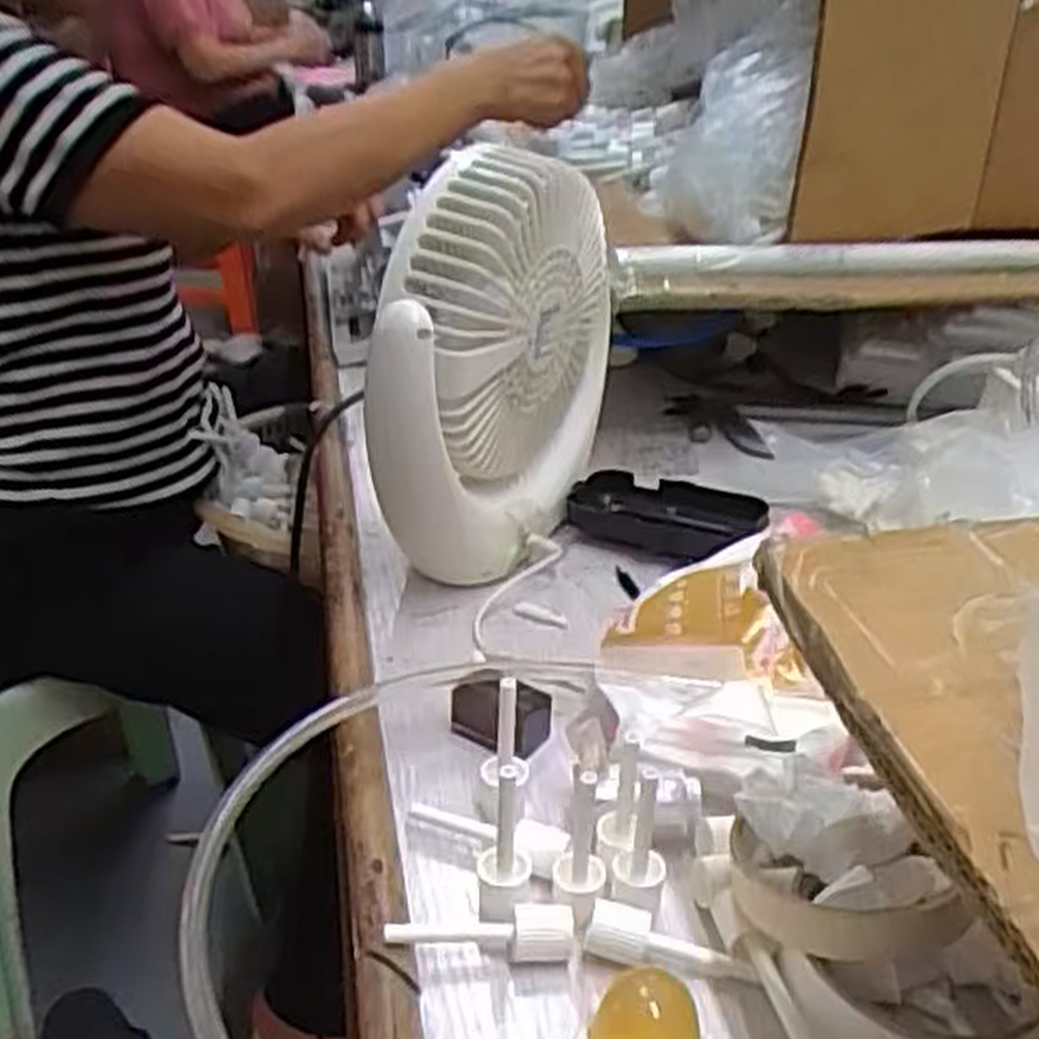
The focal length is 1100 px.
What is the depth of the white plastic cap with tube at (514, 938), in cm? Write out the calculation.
Endpoints: (382, 933), (574, 933)
Physical size ≈ 6.6 cm
Size in pixels = 574 - 382 = 192 px
Depth = focal length × physical size / size in pixels = 1100 × 6.6 / 192 = 37.8 cm
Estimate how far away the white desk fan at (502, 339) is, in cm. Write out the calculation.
Endpoints: (524, 150), (449, 586)
Physical size ≈ 23.6 cm
Size in pixels = √((524 - 449)² + (586 - 150)²) = 442 px
Depth = focal length × physical size / size in pixels = 1100 × 23.6 / 442 = 58.7 cm
